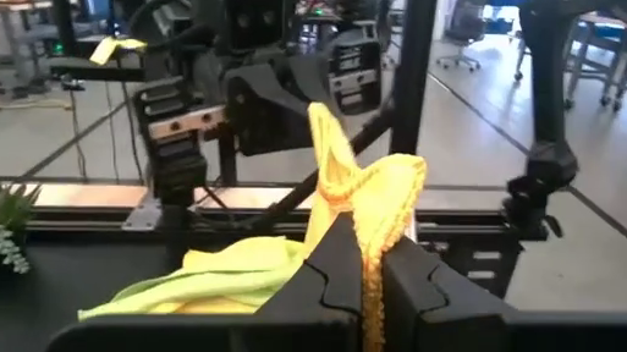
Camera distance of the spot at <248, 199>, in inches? 29.2in
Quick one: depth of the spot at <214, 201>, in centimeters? 69.4cm
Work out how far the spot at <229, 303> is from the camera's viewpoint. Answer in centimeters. 51.0cm
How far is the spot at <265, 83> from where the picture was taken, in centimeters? 25.6cm
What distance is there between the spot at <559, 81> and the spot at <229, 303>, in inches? 22.2in
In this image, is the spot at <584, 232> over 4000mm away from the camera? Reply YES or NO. NO
